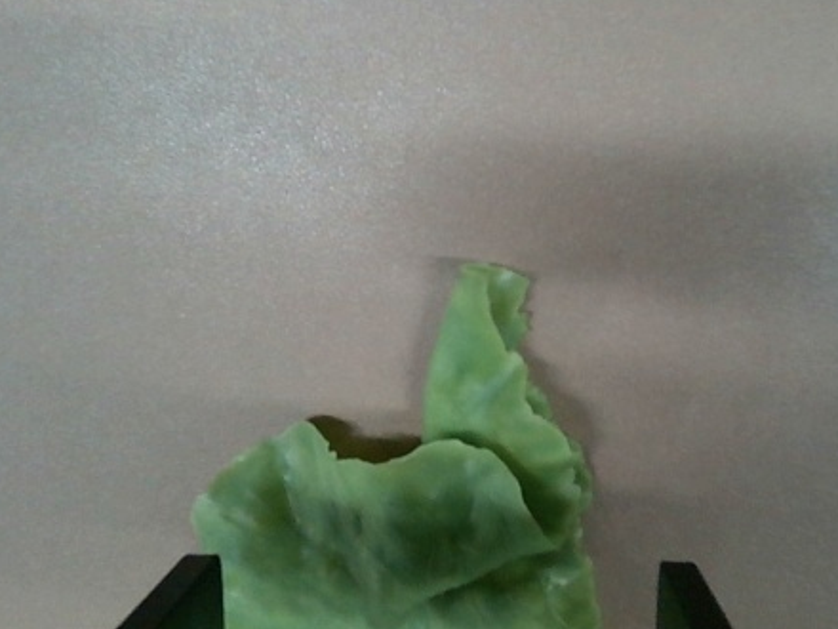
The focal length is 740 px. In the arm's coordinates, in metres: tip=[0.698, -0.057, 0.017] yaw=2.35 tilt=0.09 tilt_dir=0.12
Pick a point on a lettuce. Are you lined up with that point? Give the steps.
Lettuce: at (412, 614)
Spot straight below the gripper: (444, 581)
Gap right in the picture ≈ -0.009 m
Gap up in the picture ≈ -0.013 m
Picture right, in the arm's axes = (cos(yaw), sin(yaw)) = (cos(2.35), sin(2.35)) = (-0.703, 0.711)
Picture up, in the arm's axes = (-sin(yaw), cos(yaw)) = (-0.711, -0.703)
Move = gap right × picture right + gap up × picture up = -0.009 × (-0.703, 0.711) + (-0.013) × (-0.711, -0.703) = (0.016, 0.003) m
Goal = tip + move = (0.698, -0.057) + (0.016, 0.003) = (0.714, -0.054) m
Distance to move = √(0.016² + 0.003²) = 0.016 m
Lined up (within 0.02 m)? 0.016 < 0.02, so yes
